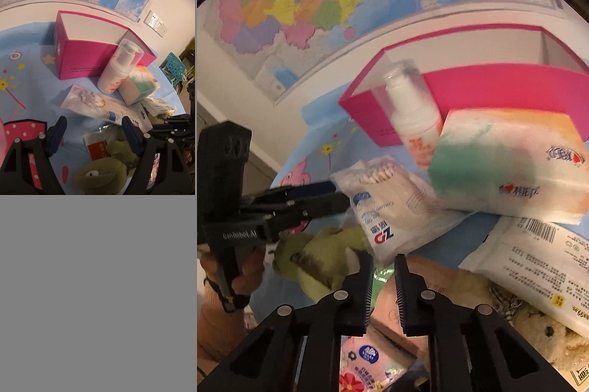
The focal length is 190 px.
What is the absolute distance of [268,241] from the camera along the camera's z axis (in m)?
0.110

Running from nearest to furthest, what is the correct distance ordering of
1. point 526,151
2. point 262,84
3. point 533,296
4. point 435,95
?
point 533,296
point 526,151
point 435,95
point 262,84

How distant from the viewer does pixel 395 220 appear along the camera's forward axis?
14.4cm

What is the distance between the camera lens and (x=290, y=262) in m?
0.144

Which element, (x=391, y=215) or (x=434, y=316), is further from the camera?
(x=391, y=215)

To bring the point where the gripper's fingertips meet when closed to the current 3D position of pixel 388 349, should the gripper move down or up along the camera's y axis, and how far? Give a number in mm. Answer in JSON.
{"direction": "down", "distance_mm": 58}

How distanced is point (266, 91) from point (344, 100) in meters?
0.631

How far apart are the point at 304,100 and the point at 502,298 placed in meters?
0.699

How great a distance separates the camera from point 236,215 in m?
0.108

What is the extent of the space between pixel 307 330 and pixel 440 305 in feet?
0.183

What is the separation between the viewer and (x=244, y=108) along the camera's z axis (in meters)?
0.681

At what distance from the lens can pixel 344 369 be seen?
0.092 m

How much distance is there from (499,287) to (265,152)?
1.541 meters

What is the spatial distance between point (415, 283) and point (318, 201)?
0.338 feet

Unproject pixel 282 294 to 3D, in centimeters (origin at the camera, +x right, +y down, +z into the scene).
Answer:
(-15.4, 13.4, 19.8)

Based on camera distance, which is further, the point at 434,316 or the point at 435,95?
the point at 435,95

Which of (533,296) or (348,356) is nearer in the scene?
(533,296)

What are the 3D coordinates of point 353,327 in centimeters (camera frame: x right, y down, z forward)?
(-1.5, 5.0, 5.6)

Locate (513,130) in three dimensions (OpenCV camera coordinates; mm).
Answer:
(88, -50, 108)

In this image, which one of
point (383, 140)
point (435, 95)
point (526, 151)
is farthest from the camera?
point (383, 140)

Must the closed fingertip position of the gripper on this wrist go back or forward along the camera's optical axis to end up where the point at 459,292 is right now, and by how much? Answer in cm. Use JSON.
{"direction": "back", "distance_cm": 3.0}

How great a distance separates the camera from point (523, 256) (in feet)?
0.284

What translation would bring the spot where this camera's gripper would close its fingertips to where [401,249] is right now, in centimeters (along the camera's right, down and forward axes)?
(1.0, -1.0, 0.3)

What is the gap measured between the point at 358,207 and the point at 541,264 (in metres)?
0.145

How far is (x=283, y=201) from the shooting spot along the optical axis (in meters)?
0.190

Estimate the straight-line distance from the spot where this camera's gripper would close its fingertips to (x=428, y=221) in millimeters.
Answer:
48

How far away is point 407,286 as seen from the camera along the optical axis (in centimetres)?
8.1
